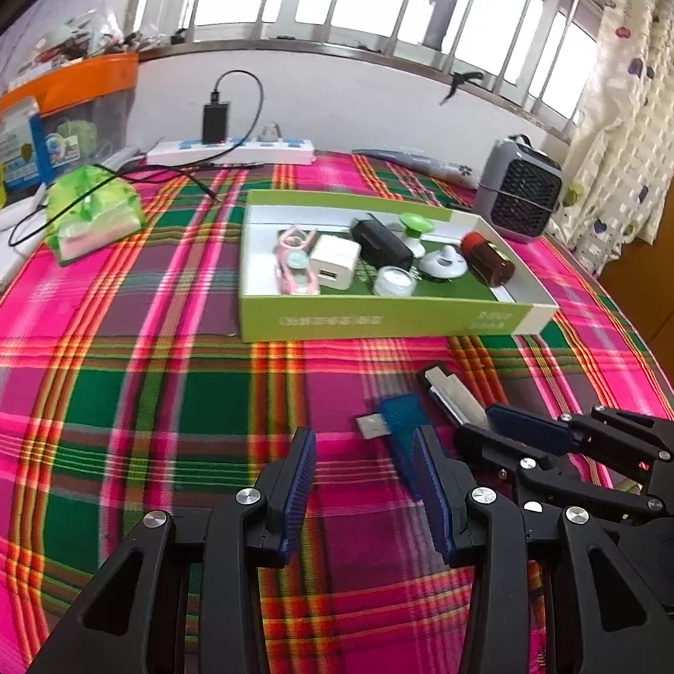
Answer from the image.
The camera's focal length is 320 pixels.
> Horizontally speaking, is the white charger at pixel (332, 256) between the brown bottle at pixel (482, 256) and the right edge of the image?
no
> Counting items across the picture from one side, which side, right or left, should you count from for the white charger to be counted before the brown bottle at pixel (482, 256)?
left
